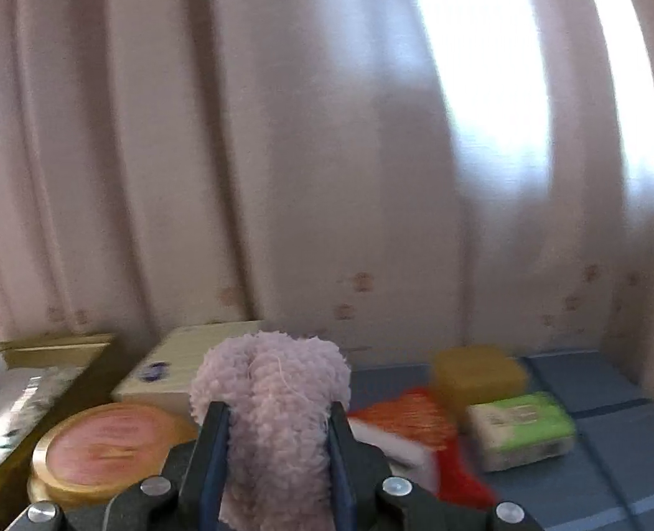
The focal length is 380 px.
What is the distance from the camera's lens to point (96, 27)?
0.907ft

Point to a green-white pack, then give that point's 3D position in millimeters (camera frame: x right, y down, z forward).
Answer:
[523, 428], at (128, 96, 203)

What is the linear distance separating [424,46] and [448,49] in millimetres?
27

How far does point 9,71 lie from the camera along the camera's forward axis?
0.276 metres

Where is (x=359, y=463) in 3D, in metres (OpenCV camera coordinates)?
(0.009, 0.047, 0.083)

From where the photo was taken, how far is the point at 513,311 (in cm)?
34.9

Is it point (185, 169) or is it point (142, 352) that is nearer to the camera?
point (185, 169)

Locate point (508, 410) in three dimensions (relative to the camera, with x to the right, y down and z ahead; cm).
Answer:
(12.5, 9.1, 22.4)

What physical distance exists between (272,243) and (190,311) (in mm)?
111

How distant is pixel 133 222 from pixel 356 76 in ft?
0.798

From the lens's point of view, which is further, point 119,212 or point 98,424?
point 119,212

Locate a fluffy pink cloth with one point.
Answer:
(277, 434)

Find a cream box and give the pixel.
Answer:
(193,369)

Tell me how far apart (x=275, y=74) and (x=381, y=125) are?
9.6cm

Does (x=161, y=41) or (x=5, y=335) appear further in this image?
(x=5, y=335)

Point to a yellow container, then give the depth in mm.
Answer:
[480,378], 250 mm

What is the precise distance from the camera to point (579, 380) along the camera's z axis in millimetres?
287

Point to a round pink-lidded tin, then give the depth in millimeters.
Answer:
[109, 446], 168 millimeters

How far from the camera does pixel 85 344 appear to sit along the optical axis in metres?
0.350

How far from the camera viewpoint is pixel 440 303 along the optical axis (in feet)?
1.132

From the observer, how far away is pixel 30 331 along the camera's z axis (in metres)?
0.362

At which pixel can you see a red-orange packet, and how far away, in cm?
[417, 428], 20.9 cm

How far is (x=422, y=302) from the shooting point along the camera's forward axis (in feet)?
1.136
